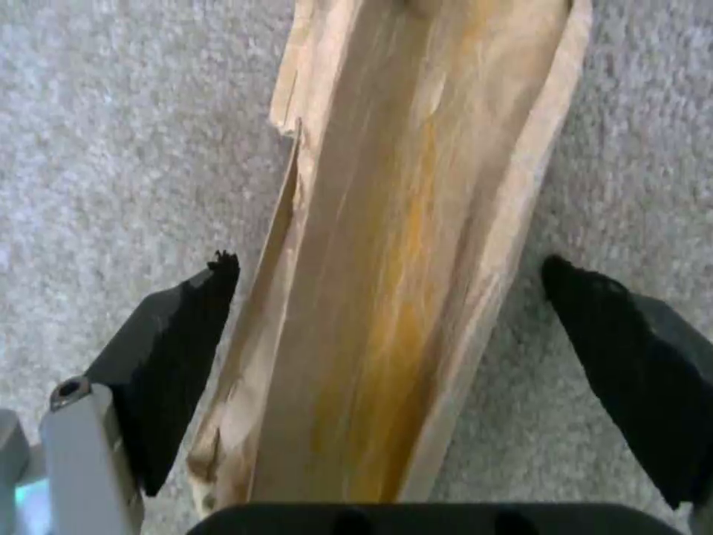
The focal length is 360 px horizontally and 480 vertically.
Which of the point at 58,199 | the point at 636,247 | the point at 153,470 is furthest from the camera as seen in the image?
the point at 58,199

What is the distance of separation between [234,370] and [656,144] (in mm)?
156

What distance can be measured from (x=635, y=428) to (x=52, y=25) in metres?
0.226

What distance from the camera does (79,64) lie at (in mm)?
149

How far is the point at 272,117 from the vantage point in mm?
139

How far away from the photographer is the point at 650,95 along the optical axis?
121mm

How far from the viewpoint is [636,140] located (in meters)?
0.122

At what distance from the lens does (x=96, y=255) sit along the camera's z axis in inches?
5.97

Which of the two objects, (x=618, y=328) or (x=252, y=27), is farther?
(x=252, y=27)

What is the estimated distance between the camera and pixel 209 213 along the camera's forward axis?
0.144 metres

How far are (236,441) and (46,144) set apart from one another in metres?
0.125

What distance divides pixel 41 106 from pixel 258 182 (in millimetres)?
98

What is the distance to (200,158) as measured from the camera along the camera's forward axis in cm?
14.4

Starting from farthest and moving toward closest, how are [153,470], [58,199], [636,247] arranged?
1. [58,199]
2. [636,247]
3. [153,470]

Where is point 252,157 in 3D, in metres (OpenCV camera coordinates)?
(-0.041, -0.032, 0.141)

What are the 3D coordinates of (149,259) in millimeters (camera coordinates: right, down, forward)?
(-85, -2, 148)

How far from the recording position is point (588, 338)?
4.04 inches

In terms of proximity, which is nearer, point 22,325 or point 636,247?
point 636,247

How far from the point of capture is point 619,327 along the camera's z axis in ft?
0.301

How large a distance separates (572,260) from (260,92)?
0.123m

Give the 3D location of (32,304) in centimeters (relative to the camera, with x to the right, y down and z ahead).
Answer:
(-14.1, 1.2, 15.7)

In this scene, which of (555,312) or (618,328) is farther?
(555,312)
